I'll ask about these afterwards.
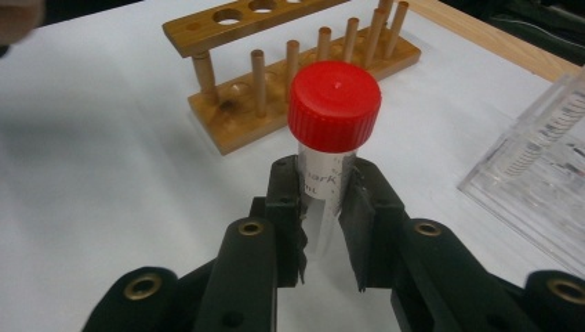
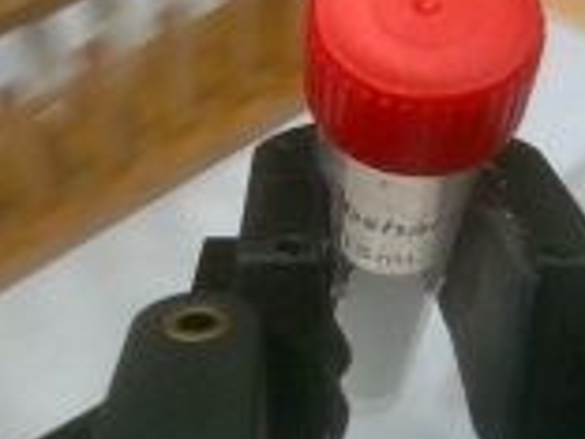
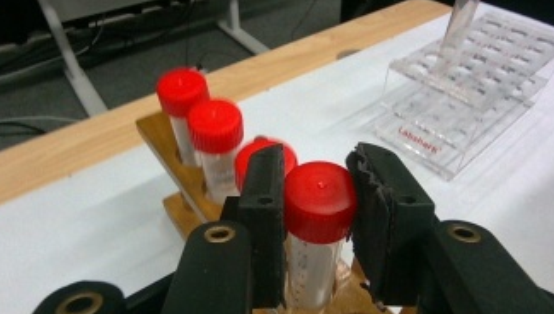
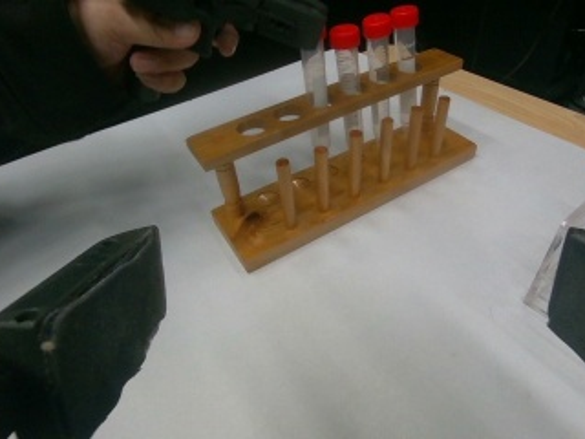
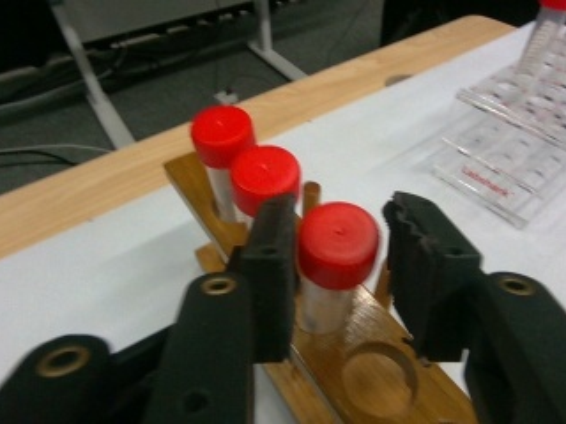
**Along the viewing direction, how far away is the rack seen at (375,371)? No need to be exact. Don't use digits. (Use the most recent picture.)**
One hundred eighteen millimetres

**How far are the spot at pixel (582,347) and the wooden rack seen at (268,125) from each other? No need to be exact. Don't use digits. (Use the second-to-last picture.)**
Two hundred forty-one millimetres

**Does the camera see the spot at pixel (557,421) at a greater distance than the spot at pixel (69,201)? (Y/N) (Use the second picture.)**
N

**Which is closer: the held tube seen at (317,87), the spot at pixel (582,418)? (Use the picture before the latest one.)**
The spot at pixel (582,418)

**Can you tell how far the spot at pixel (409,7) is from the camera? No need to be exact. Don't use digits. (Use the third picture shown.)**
Six hundred millimetres

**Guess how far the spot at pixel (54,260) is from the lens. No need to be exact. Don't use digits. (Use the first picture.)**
One hundred ninety-five millimetres

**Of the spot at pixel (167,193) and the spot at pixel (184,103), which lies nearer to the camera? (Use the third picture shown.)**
The spot at pixel (184,103)

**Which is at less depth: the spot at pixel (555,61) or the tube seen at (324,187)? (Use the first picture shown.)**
The tube seen at (324,187)

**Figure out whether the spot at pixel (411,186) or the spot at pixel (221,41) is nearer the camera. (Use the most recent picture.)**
The spot at pixel (411,186)

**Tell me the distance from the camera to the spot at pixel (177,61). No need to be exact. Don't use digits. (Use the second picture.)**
Two hundred ninety-four millimetres

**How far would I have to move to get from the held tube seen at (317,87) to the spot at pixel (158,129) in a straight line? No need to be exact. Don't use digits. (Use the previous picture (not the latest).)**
Two hundred sixty millimetres

